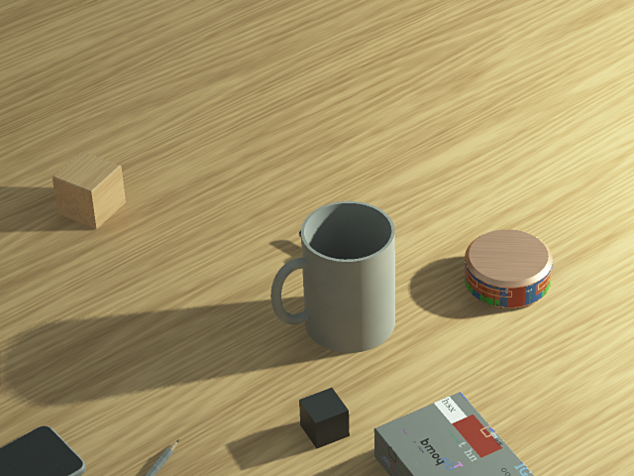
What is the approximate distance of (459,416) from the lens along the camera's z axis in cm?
164.5

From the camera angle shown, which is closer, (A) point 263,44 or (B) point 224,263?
(B) point 224,263

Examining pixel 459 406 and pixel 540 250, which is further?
pixel 540 250

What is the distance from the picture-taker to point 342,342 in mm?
1758

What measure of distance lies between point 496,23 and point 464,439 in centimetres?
70.5

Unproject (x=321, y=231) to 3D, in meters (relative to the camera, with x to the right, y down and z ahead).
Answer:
(0.004, -0.006, 1.766)

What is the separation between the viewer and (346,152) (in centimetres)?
200.1

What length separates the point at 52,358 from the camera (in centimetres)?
177.2

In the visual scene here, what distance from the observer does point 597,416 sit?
5.555ft

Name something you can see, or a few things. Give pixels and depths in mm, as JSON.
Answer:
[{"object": "mug", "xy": [344, 288], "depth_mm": 1712}, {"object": "block", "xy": [324, 417], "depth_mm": 1655}]

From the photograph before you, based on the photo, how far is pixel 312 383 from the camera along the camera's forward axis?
5.696 feet

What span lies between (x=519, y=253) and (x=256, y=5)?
570 mm

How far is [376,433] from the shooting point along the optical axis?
1637 mm

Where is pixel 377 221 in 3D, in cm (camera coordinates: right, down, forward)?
(5.7, -1.5, 175.5)

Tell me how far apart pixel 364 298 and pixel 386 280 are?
0.028 meters

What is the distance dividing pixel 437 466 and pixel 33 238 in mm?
535

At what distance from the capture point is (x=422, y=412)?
64.99 inches

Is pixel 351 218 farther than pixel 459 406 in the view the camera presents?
Yes
